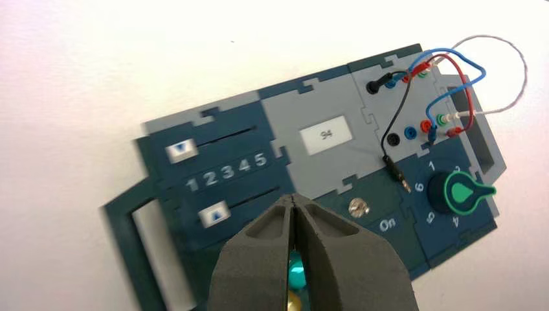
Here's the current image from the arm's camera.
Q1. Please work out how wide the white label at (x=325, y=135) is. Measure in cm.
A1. 2.5

